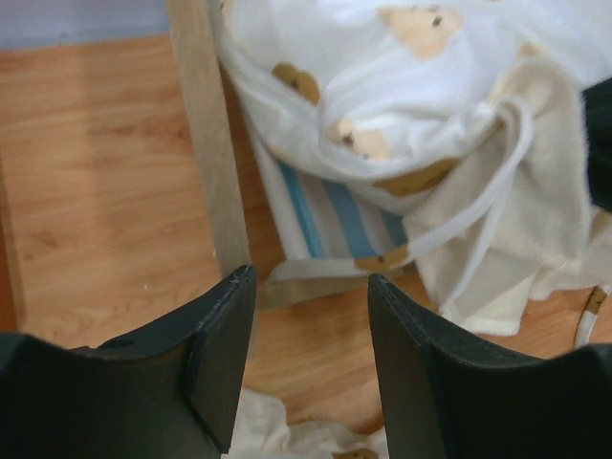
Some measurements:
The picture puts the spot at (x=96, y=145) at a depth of 37.3 cm.
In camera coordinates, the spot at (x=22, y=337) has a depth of 3.5 cm.
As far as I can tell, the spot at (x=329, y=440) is 26.5 cm from the camera.
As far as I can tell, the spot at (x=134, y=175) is 36.5 cm from the camera.
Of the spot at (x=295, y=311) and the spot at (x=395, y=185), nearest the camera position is the spot at (x=395, y=185).
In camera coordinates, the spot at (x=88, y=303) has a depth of 31.0 cm.
